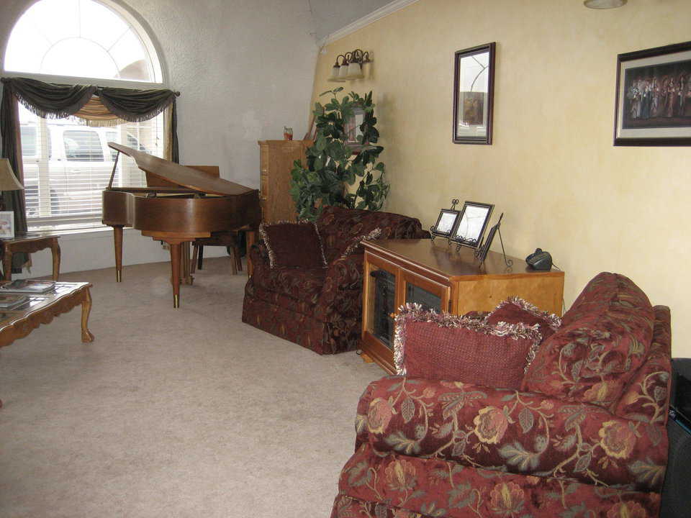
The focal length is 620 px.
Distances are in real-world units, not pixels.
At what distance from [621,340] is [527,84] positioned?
2.41 meters

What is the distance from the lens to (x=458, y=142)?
4414 mm

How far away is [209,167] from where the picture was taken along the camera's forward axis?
22.7ft

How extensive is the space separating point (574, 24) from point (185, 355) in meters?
3.09

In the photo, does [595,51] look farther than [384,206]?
No

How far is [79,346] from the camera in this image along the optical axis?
4.25 meters

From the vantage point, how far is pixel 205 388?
3.57 m

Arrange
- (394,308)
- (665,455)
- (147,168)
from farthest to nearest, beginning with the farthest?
(147,168) > (394,308) > (665,455)

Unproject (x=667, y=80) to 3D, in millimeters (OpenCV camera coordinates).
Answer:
(1414, -785, 2709)

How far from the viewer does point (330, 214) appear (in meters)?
4.88

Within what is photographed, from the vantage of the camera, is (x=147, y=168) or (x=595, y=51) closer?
(x=595, y=51)

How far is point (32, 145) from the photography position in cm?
630

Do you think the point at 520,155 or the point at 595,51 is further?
the point at 520,155

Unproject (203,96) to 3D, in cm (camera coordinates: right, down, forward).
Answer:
(-165, -188, 714)

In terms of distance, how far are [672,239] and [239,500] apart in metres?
2.18

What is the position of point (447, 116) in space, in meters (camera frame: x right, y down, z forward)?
(0.76, -1.06, 4.59)

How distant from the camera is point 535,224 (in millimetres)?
3674

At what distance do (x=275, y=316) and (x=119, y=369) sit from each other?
1.16m

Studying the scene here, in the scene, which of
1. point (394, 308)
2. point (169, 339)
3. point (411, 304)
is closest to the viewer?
point (411, 304)

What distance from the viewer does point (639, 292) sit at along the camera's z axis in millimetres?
2197

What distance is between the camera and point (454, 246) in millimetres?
3875

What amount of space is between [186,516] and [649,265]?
7.56ft

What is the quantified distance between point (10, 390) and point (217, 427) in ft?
4.31
